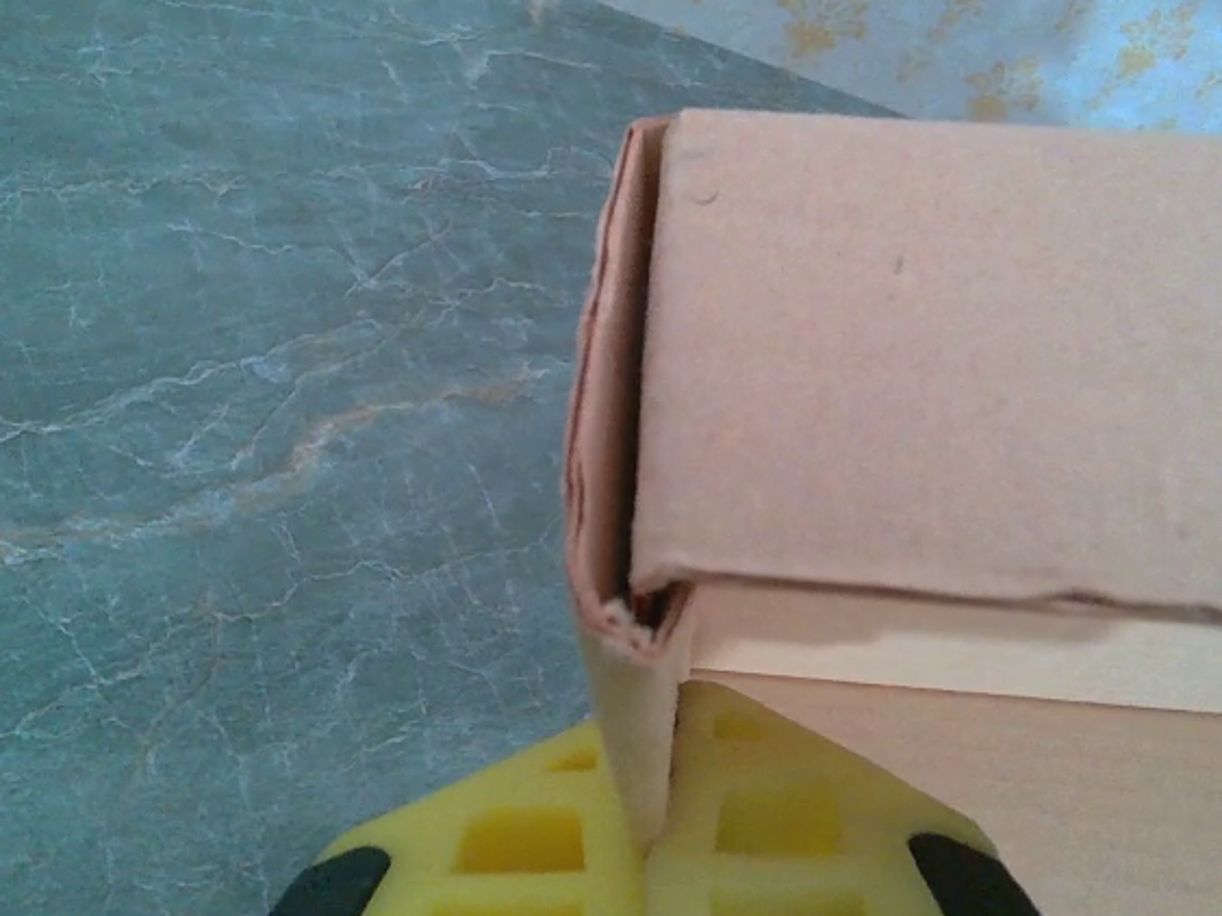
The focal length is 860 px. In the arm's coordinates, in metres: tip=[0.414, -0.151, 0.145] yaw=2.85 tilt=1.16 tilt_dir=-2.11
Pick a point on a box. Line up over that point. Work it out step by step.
Box: pixel (958, 456)
Where the gripper would land: (651, 741)
Gap right in the image ≈ -0.009 m (measured parallel to the ground, though from here the point appears right of the landing spot)
Gap up in the image ≈ 0.001 m
Image right, in the arm's axes = (cos(yaw), sin(yaw)) = (cos(2.85), sin(2.85)) = (-0.958, 0.287)
Image up, in the arm's axes = (-sin(yaw), cos(yaw)) = (-0.287, -0.958)
Move = gap right × image right + gap up × image up = -0.009 × (-0.958, 0.287) + 0.001 × (-0.287, -0.958) = (0.008, -0.004) m
New position = tip + move = (0.414, -0.151) + (0.008, -0.004) = (0.422, -0.155) m
Distance to move = √(0.008² + (-0.004)²) = 0.009 m
Lined up already (within 0.02 m)? 0.009 < 0.02, so yes
